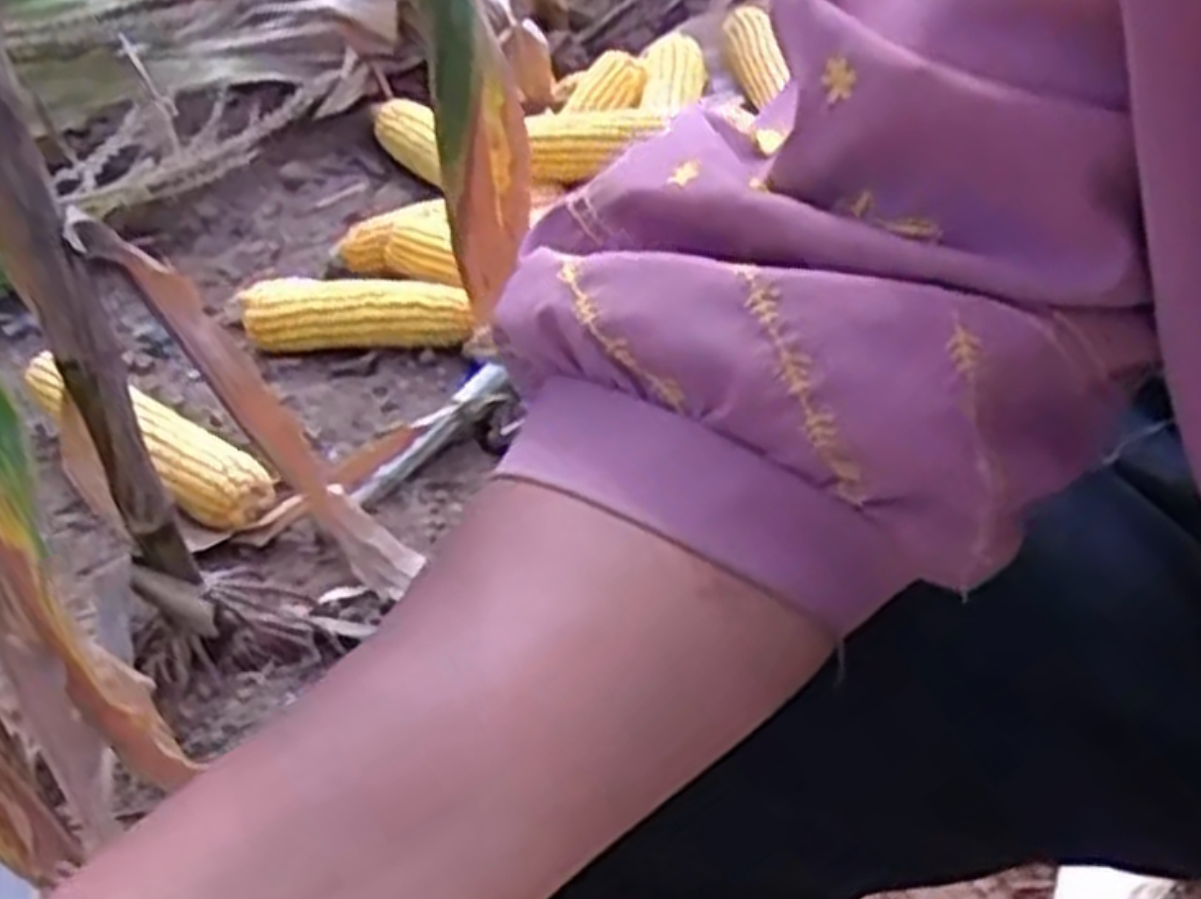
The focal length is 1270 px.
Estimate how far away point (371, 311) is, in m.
1.028
